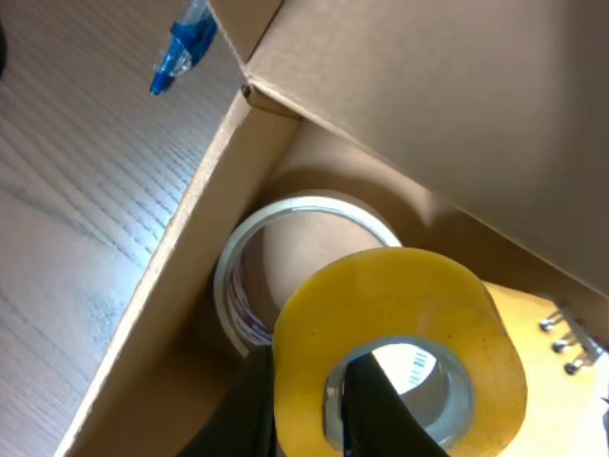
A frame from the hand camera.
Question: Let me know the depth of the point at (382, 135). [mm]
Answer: The depth is 95 millimetres.

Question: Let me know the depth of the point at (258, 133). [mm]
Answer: The depth is 124 millimetres.

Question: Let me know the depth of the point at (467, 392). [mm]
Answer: The depth is 87 millimetres.

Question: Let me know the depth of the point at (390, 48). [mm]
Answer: The depth is 91 millimetres.

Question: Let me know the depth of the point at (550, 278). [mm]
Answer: The depth is 193 millimetres.

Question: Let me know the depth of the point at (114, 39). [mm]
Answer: The depth is 196 millimetres.

